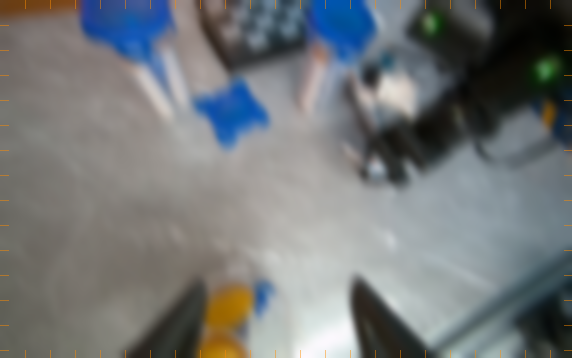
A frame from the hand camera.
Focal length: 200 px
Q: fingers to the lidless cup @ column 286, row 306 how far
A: 18.6 cm.
